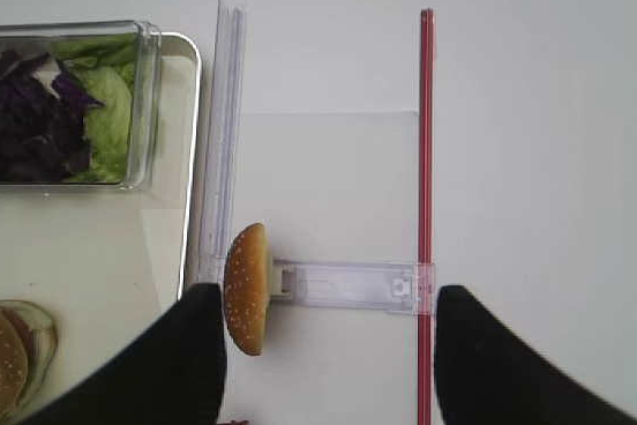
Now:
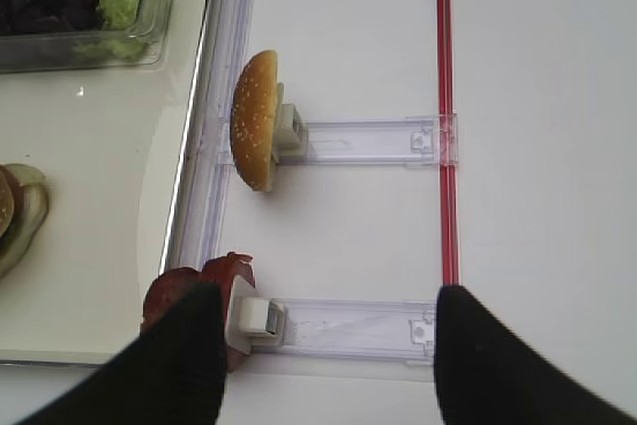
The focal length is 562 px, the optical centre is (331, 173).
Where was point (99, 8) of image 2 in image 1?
[86, 138]
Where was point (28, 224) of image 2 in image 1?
[40, 364]
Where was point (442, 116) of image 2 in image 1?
[421, 264]
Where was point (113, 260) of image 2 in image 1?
hidden
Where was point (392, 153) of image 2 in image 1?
[375, 296]
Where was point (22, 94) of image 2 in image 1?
[17, 215]
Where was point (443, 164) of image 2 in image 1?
[421, 313]
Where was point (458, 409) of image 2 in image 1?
on the gripper
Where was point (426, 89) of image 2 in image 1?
[407, 229]
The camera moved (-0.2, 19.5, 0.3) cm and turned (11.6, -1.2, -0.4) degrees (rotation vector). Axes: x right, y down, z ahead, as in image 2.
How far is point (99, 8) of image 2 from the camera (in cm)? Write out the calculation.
In image 1: (86, 138)
Lens distortion: small
Without the rotation = (86, 138) rotated by (-11.6, 1.2, 0.4) degrees = (98, 250)
Disparity in y = 250 - 8 = 242 px
Pixels from centre = 250 - 173 = 77 px
Depth = (focal length * move down - pixels from centre * move ahead) / disparity = (562 * 19.5 - 77 * 0.3) / 242 = (10959 - 23.1) / 242 = 10935.9 / 242 = 45.2 cm
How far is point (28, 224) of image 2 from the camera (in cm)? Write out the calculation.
In image 1: (40, 364)
Lens distortion: small
Without the rotation = (40, 364) rotated by (-11.6, 1.2, 0.4) degrees = (26, 497)
Disparity in y = 497 - 224 = 273 px
Pixels from centre = 497 - 173 = 324 px
Depth = (focal length * move down - pixels from centre * move ahead) / disparity = (562 * 19.5 - 324 * 0.3) / 273 = (10959 - 97.2) / 273 = 10861.8 / 273 = 39.8 cm
